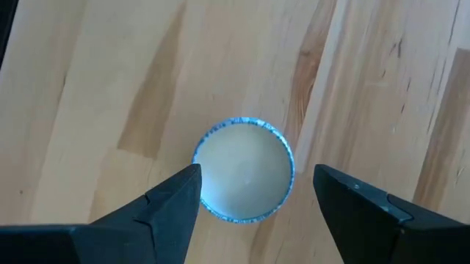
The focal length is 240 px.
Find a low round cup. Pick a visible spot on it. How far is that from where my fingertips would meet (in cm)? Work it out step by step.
Where the fingertips would meet: pixel (263, 173), depth ≈ 10.9 cm
Low round cup: pixel (244, 169), depth ≈ 13.7 cm
Ahead = object depth - fingertip depth = 13.7 - 10.9 = 2.8 cm
Right of the fingertips ≈ -0.8 cm
Down from the fingertips ≈ 0.2 cm
Distance = √(ahead² + right² + down²) = √(2.8² + (-0.8)² + 0.2²) = 2.9 cm
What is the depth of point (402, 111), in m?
0.162
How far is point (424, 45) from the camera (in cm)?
16.1
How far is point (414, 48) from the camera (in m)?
0.161
